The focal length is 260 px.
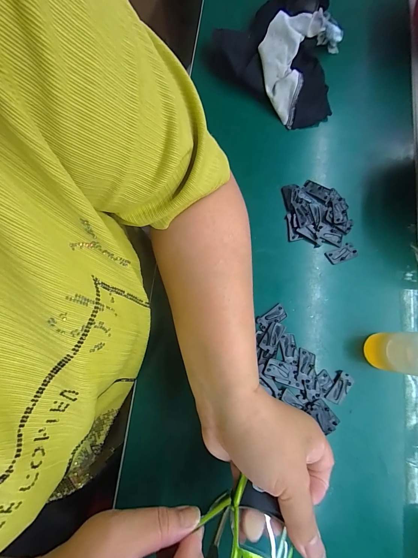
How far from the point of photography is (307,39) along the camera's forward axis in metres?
0.33

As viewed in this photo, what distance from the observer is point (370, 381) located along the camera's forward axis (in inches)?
10.93

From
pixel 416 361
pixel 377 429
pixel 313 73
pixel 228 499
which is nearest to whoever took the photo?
pixel 228 499

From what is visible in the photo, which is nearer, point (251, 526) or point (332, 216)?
point (251, 526)

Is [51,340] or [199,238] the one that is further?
[199,238]

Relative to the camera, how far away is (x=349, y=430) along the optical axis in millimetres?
267

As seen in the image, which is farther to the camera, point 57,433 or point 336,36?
point 336,36

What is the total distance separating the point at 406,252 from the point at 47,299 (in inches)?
14.03

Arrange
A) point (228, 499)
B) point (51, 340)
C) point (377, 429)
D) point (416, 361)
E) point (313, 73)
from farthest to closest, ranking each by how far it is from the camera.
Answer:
point (313, 73) > point (377, 429) > point (416, 361) > point (228, 499) > point (51, 340)

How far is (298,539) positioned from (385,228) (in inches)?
12.23

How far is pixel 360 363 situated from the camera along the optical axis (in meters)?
0.28

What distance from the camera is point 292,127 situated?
339 mm

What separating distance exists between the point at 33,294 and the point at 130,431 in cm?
21.3

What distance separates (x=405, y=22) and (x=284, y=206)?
0.34m

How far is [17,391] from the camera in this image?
0.488 feet

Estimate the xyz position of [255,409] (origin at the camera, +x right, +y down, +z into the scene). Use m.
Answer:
(0.033, 0.094, 0.190)

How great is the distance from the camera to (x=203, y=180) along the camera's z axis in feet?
0.66

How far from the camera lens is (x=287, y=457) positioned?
0.18 meters

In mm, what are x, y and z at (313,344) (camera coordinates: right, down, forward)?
(113, 71, 285)

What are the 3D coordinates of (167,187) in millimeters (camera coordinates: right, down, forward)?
(-31, -68, 197)

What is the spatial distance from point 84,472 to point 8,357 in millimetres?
257

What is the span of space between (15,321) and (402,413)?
0.35 m

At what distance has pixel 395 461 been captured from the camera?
26.1 centimetres
